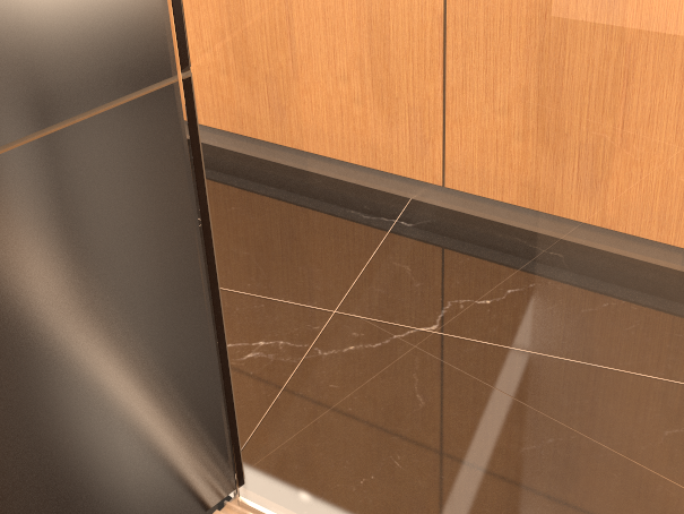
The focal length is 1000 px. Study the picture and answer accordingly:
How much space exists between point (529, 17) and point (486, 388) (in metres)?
0.57

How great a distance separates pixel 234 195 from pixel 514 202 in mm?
484

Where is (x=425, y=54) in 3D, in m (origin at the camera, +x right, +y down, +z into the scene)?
(0.10, -0.25, 1.25)

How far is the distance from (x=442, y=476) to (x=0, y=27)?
95 centimetres

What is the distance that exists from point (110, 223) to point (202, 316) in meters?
0.30

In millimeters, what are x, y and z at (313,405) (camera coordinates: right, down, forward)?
(-49, 253, 1720)

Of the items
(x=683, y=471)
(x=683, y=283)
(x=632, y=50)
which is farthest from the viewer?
(x=683, y=471)

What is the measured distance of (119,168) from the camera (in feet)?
4.91

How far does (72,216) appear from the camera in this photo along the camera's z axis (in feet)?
4.81

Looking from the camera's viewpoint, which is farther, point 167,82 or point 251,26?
point 167,82

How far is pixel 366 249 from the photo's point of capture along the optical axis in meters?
1.47

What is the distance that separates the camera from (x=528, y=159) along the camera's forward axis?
4.07 feet

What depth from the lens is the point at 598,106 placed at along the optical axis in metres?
1.15

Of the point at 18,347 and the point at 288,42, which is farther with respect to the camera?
the point at 18,347

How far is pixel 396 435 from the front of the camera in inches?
64.4

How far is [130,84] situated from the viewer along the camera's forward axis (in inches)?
57.4

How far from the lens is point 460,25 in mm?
1200

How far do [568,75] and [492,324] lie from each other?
1.30 ft

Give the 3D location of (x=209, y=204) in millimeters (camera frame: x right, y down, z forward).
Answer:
(-214, -85, 1614)

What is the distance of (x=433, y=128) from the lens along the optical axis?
1296 mm

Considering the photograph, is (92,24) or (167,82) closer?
(92,24)

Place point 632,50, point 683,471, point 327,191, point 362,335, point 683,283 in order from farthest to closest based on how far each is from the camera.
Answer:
point 362,335 > point 327,191 > point 683,471 > point 683,283 > point 632,50

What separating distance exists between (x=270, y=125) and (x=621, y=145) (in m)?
0.52
